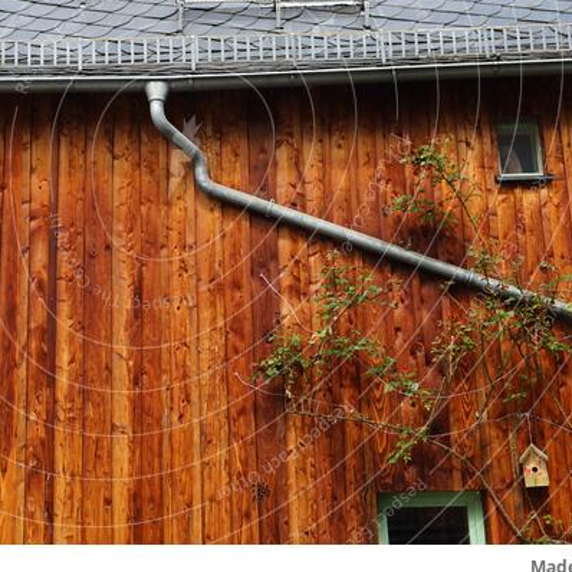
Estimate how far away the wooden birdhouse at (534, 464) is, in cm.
720.7
